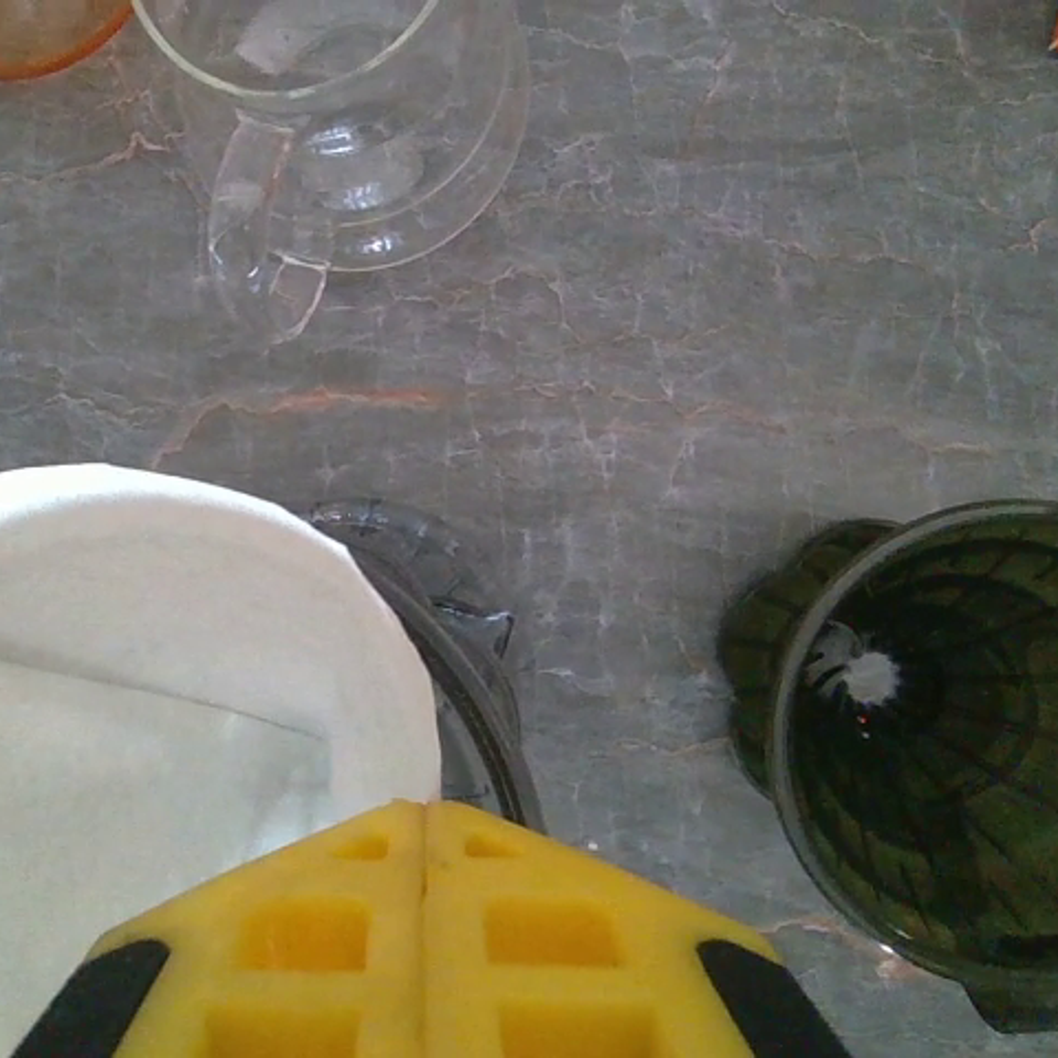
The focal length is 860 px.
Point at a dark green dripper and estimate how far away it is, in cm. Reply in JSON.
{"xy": [929, 671], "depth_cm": 25.7}
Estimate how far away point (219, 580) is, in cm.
11.6
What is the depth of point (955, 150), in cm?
26.3
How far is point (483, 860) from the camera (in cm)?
7.6
